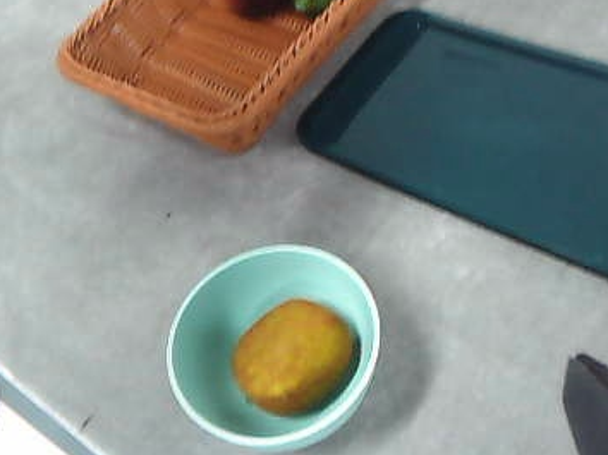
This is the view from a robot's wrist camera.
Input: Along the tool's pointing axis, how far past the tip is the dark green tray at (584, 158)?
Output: 38.7 cm.
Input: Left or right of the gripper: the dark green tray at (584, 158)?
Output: Right.
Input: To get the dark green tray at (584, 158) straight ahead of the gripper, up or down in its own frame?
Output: Down.
